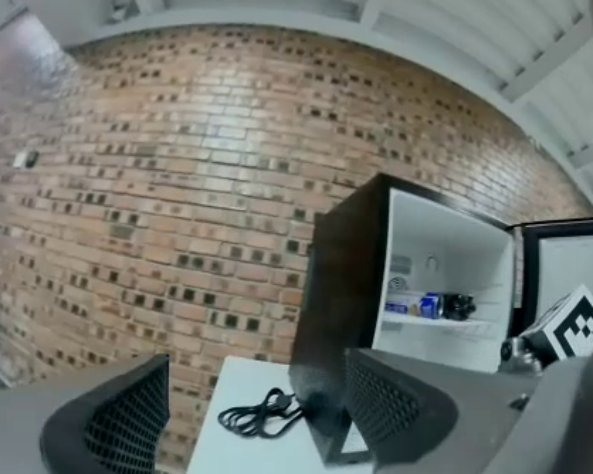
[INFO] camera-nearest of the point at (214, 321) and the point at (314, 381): The point at (314, 381).
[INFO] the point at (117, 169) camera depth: 724 mm.
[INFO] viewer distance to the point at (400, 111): 1044 mm.
